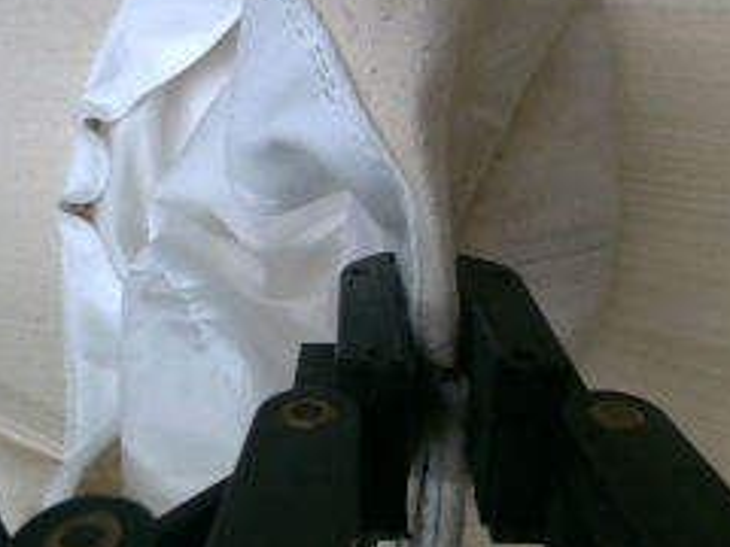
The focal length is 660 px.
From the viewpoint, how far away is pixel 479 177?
127mm

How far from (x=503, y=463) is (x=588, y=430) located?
1.2 centimetres

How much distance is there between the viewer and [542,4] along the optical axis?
11.5 cm

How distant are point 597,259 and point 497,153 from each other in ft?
0.163

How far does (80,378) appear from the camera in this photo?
0.249 m

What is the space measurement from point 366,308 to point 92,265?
7.17 inches

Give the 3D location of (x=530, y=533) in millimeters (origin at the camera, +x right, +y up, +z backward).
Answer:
(20, -31, -79)

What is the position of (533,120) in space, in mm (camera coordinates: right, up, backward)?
(35, 32, -136)

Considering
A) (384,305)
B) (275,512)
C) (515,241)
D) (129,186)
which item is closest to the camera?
(275,512)

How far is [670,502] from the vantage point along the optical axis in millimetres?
58

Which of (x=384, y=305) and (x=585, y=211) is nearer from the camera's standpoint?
(x=384, y=305)

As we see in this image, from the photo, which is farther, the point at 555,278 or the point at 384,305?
the point at 555,278

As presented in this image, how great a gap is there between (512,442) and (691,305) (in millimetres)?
111

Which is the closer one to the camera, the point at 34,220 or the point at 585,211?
the point at 585,211

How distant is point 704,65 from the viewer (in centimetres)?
16.1

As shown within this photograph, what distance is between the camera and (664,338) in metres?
0.169

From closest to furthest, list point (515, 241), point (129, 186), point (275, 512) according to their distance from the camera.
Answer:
point (275, 512)
point (515, 241)
point (129, 186)

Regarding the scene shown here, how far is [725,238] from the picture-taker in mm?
161

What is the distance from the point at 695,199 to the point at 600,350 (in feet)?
0.148

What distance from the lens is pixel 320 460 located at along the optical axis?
6.5 cm

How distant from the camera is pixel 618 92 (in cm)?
16.9

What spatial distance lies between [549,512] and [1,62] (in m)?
0.277

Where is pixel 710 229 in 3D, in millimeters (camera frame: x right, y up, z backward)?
(86, 11, -163)
